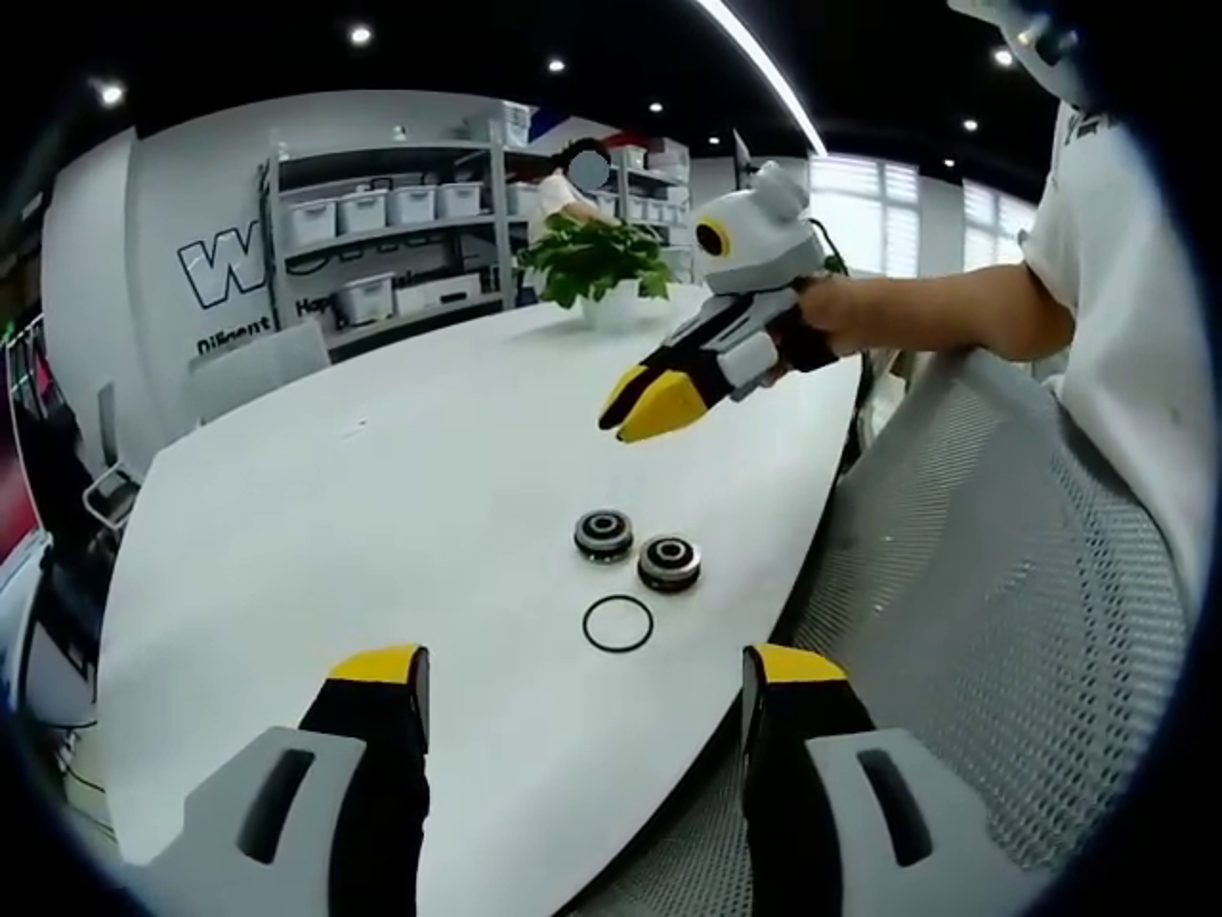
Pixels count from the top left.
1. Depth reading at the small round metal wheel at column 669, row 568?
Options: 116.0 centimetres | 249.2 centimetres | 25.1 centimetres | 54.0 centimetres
25.1 centimetres
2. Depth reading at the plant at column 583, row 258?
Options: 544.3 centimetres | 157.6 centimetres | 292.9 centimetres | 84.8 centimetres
84.8 centimetres
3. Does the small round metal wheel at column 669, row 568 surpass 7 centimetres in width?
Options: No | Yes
No
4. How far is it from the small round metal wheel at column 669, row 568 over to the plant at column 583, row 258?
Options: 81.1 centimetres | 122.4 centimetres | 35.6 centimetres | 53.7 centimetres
81.1 centimetres
